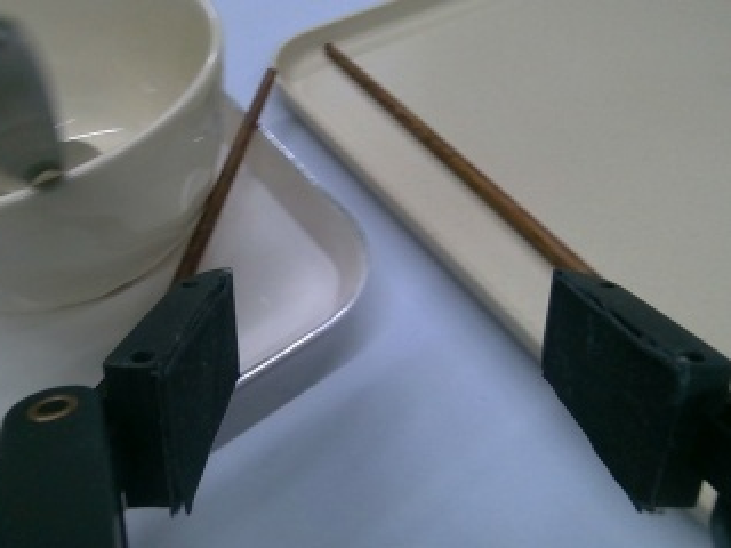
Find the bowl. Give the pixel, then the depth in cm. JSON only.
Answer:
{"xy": [85, 172], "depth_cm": 9.9}

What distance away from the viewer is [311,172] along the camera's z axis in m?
0.198

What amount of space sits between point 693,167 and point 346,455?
179 mm

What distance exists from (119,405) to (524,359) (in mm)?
120

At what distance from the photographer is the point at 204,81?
0.387 ft

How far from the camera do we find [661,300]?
166 mm

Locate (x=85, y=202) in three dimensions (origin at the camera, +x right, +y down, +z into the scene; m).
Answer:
(-0.061, -0.016, 0.104)

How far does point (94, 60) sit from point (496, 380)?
0.577 feet

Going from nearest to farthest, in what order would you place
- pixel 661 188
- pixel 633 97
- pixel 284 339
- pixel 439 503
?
1. pixel 439 503
2. pixel 284 339
3. pixel 661 188
4. pixel 633 97

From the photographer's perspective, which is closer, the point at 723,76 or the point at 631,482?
the point at 631,482

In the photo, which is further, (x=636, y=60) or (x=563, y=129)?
(x=636, y=60)

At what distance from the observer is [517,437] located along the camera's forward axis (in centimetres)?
13.9

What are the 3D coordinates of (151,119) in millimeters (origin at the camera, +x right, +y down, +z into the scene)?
(-80, -58, 181)

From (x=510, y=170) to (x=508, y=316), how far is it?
0.072 meters

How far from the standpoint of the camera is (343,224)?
167 millimetres

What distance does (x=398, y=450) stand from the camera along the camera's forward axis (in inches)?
5.36

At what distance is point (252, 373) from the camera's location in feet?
0.470

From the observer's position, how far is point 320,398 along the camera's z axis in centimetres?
14.4
